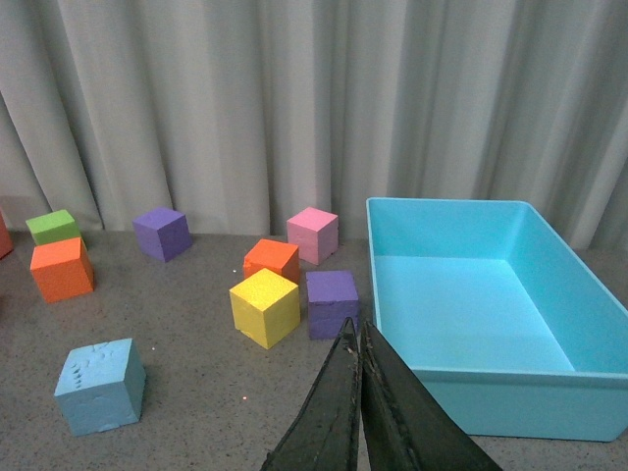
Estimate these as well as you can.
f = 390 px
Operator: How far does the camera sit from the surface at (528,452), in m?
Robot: 0.35 m
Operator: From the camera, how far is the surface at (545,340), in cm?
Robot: 47 cm
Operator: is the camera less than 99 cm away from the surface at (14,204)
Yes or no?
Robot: Yes
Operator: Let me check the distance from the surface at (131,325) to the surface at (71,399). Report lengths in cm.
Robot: 16 cm
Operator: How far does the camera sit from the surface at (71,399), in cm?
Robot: 35 cm
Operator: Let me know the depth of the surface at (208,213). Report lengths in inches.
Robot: 28 in
